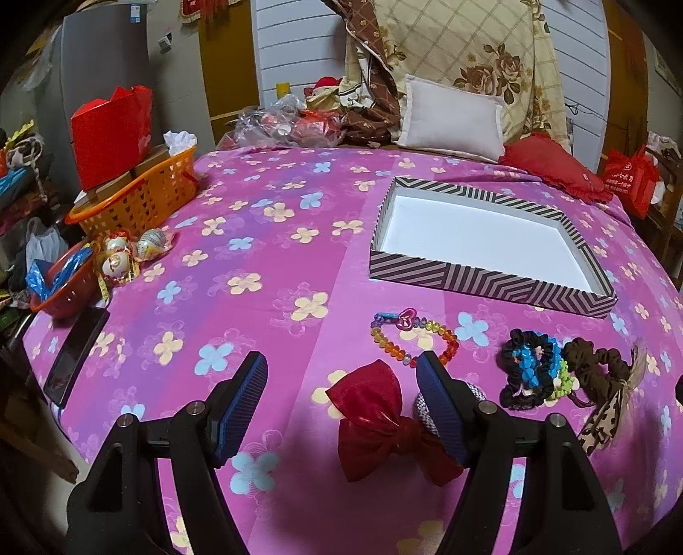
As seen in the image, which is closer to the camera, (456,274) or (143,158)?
(456,274)

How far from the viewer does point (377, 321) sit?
0.234 m

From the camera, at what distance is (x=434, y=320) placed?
0.235m

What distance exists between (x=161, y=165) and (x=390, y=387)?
1.761ft

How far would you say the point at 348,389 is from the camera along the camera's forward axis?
16.6 cm

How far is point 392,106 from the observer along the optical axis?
0.808 m

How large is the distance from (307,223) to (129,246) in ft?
0.990

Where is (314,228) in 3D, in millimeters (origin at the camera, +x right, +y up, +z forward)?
(-39, 84, 369)

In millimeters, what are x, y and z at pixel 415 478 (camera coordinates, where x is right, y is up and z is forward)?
(50, -130, 138)

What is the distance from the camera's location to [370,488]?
0.136 meters

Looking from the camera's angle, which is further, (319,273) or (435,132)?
(435,132)

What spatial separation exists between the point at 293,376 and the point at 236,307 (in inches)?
4.20

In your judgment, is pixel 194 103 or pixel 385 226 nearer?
pixel 385 226

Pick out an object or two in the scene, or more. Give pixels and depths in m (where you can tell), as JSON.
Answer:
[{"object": "dark phone", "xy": [77, 350]}, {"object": "striped box", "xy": [483, 285], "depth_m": 0.243}, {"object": "red bowl", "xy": [56, 282]}, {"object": "red bow", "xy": [376, 410], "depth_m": 0.158}, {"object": "rainbow bead bracelet", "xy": [386, 342]}, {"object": "orange basket", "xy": [137, 201], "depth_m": 0.354}]

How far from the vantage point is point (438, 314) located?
24.3 centimetres

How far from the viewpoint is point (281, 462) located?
151 mm

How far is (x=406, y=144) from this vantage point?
2.693ft

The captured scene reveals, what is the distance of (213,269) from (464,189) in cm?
40.6
